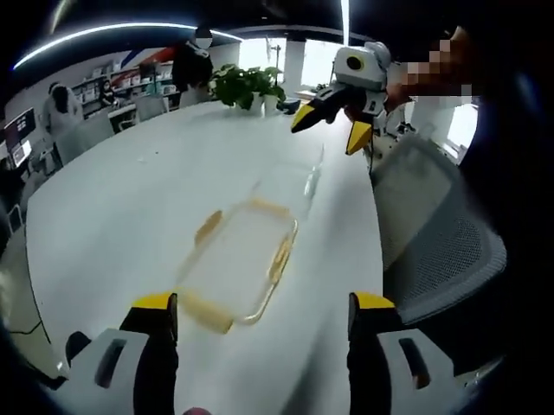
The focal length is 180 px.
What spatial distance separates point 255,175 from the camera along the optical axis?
1.258 ft

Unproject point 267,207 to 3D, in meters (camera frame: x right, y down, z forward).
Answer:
(-0.007, -0.003, 0.304)

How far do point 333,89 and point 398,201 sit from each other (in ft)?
0.870

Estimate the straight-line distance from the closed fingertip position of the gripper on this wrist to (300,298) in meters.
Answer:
0.090

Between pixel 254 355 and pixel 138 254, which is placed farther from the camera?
pixel 138 254

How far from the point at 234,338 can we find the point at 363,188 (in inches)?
15.54

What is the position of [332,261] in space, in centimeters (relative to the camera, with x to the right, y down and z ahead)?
(8.3, 7.0, 23.1)

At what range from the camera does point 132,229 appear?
23.7cm

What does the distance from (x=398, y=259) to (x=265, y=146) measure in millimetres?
444

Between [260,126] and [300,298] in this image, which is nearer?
[300,298]

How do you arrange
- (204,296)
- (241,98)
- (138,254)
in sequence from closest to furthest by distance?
(204,296), (138,254), (241,98)

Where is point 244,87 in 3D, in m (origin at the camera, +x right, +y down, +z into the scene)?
(-0.125, -0.576, 0.721)

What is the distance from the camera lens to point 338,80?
227mm

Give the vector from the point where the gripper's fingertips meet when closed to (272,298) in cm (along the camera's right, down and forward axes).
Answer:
(0.4, 4.8, 6.3)

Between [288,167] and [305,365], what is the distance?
1.270ft

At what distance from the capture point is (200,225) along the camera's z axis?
0.860ft

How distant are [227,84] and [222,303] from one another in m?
0.896

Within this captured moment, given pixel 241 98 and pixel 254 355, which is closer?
pixel 254 355

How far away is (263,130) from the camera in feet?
2.117

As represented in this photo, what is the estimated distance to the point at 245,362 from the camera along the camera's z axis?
12.9 cm

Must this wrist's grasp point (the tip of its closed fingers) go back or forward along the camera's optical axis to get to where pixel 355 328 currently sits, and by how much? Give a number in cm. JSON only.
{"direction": "back", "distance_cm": 5.1}

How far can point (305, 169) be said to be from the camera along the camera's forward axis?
0.421 metres

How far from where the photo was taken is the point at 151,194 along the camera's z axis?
30.7cm

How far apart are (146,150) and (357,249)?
0.633 metres

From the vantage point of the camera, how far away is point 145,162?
41.3 centimetres

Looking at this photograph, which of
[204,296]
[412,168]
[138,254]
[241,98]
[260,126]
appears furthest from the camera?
[241,98]

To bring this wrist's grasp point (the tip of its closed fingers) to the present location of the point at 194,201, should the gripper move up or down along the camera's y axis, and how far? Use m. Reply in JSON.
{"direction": "up", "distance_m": 0.064}
